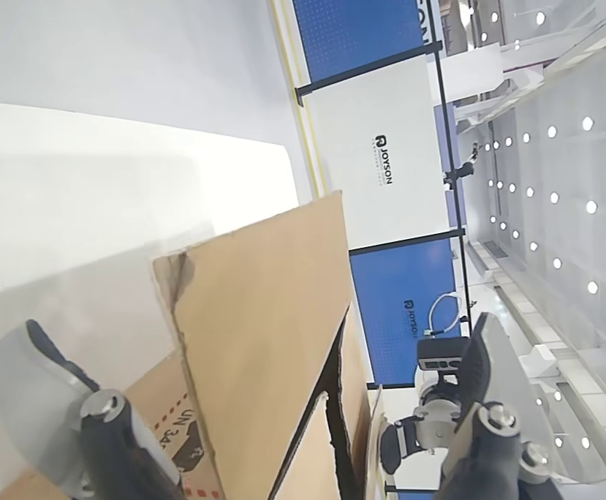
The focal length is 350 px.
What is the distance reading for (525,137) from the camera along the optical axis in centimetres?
646.2

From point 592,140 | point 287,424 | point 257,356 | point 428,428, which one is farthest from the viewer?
point 592,140

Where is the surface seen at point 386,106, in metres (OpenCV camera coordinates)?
(0.653, -1.115, 2.892)

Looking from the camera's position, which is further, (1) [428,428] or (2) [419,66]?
(2) [419,66]

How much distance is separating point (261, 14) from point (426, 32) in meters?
1.192

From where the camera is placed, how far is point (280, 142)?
257.4 centimetres

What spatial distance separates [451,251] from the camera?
3.015m

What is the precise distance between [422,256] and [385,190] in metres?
0.660

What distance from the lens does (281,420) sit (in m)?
0.161

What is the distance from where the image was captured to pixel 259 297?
148 mm

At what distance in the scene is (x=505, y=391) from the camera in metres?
0.090

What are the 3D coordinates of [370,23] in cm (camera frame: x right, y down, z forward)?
(50.7, -168.1, 280.2)

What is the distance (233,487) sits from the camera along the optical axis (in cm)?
11.2

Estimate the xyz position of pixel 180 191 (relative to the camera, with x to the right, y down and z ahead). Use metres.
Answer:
(-0.132, -0.062, 0.394)

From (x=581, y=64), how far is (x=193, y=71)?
5702mm

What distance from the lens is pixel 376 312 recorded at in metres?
3.304

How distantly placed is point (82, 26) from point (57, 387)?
55.90 inches

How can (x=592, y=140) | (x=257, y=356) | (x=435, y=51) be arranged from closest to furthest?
(x=257, y=356), (x=435, y=51), (x=592, y=140)

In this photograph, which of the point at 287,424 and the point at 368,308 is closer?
the point at 287,424

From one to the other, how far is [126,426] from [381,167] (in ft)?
10.091

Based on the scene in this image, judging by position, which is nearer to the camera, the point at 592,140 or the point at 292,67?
the point at 292,67

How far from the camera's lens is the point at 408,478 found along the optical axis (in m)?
3.264

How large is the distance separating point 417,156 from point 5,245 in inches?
117.10
